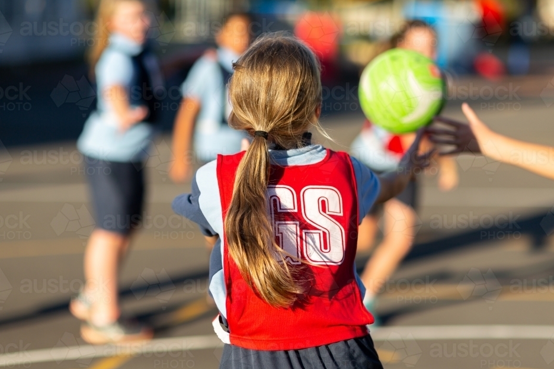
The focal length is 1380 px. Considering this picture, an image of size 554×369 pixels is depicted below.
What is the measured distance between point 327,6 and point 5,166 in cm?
5337

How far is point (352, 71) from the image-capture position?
167ft

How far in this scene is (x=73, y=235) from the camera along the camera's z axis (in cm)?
1502

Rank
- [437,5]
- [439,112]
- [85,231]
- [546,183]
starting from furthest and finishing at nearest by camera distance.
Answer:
1. [437,5]
2. [546,183]
3. [85,231]
4. [439,112]

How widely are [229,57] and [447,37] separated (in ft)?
152

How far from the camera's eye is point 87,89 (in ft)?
139

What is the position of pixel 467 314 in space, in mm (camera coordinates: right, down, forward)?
(1500, 1025, 10817)

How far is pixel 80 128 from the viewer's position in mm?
31318

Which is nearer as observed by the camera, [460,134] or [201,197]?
[201,197]

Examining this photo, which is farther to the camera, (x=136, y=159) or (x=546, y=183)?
(x=546, y=183)

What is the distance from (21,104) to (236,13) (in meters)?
28.5

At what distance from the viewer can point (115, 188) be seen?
31.0ft

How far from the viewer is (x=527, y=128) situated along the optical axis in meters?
33.5

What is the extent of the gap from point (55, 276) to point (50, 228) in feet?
10.8

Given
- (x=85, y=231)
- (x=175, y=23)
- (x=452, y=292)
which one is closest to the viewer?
(x=452, y=292)

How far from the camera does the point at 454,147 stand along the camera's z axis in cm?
622

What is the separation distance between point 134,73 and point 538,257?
600 centimetres

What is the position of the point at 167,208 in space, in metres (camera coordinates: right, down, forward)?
(-1.39, 0.31, 17.58)

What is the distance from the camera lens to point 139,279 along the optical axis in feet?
40.0

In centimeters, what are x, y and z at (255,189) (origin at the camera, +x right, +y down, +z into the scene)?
(-7, 2, 443)

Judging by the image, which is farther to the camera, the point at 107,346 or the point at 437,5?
the point at 437,5

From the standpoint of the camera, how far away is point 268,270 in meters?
4.38

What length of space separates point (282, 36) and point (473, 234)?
1098 centimetres
